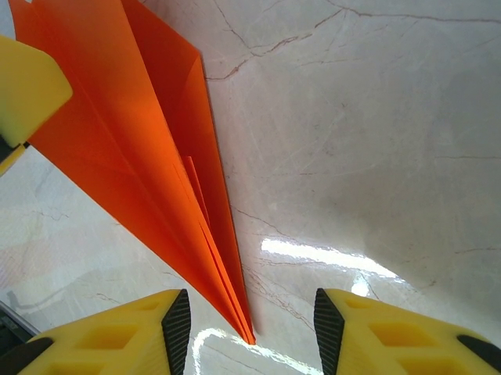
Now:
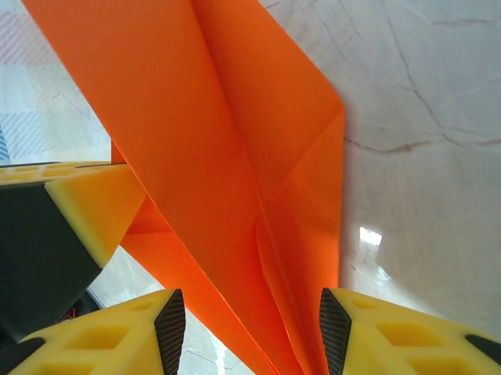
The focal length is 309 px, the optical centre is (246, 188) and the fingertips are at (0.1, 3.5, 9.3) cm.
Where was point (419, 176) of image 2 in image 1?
[247, 86]
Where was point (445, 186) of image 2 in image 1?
[261, 86]
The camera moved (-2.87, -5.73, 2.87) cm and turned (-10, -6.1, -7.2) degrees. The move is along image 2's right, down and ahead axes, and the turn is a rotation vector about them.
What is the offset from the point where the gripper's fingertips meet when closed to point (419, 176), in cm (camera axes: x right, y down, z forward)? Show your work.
In image 1: (247, 86)
Lens distortion: small
Corrected for the turn = (247, 86) rotated by (10, 6.1, 7.2) degrees = (299, 24)
Shift in y = 24 - 176 = -152 px
Pixels from centre = 24 - 188 = -164 px
Depth = (focal length * move down - pixels from centre * move ahead) / shift = (309 * (-5.73) - (-164) * 2.87) / (-152) = (-1770.57 - (-470.68)) / (-152) = -1299.89 / (-152) = 8.6 cm
Right of the camera = (x - centre x) * depth / focal length = (419 - 246) * 8.6 / 309 = 4.8 cm
Down from the camera = (y - centre y) * depth / focal length = (176 - 188) * 8.6 / 309 = -0.3 cm
Offset = (right, down, depth) - fingertips = (4.8, -0.3, 8.6) - (0.1, 3.5, 9.3) = (4.7, -3.8, -0.7) cm
Would the fingertips close on that exact spot? no
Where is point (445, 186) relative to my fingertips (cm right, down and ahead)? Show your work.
In image 1: (261, 86)
Lens distortion: small
Corrected for the turn = (261, 86) rotated by (10, 6.1, 7.2) degrees = (314, 25)
Shift in y = 25 - 186 = -161 px
Pixels from centre = 25 - 188 = -163 px
Depth = (focal length * move down - pixels from centre * move ahead) / shift = (309 * (-5.73) - (-163) * 2.87) / (-161) = (-1770.57 - (-467.81)) / (-161) = -1302.76 / (-161) = 8.1 cm
Right of the camera = (x - centre x) * depth / focal length = (445 - 246) * 8.1 / 309 = 5.2 cm
Down from the camera = (y - centre y) * depth / focal length = (186 - 188) * 8.1 / 309 = -0.1 cm
Offset = (right, down, depth) - fingertips = (5.2, -0.1, 8.1) - (0.1, 3.5, 9.3) = (5.1, -3.6, -1.2) cm
Would the fingertips close on that exact spot? no
